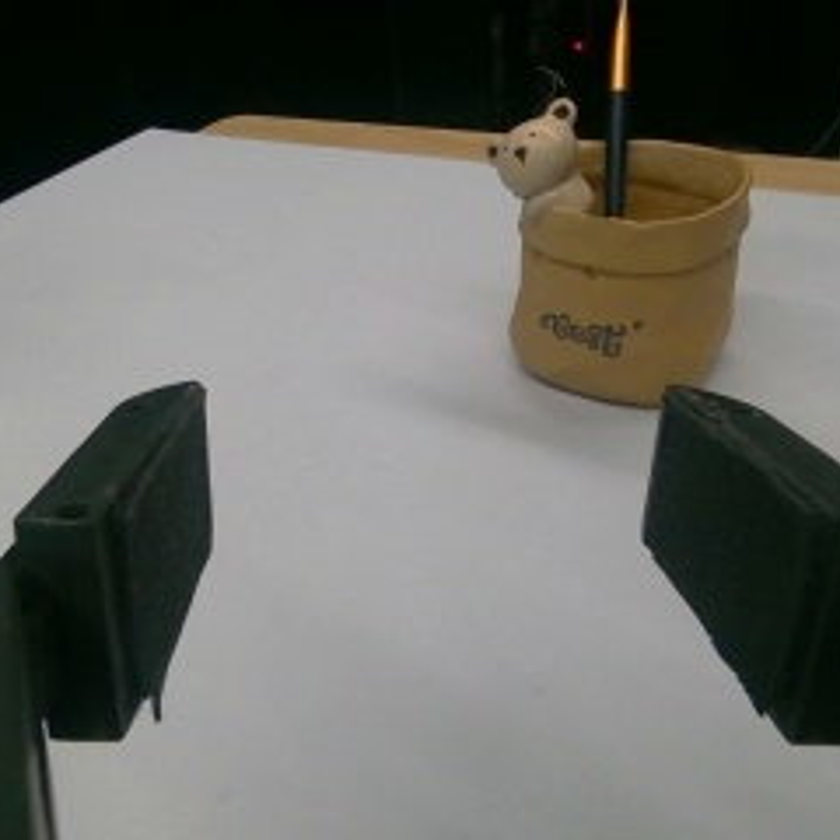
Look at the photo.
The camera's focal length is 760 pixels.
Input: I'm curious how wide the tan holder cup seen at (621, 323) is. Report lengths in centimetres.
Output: 7.3 centimetres wide.
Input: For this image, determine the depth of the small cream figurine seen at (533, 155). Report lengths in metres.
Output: Roughly 0.252 metres from the viewpoint.
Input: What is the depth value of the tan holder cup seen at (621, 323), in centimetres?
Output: 26.5 centimetres from the camera.
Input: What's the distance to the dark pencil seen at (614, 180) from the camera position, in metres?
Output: Somewhere near 0.280 metres.
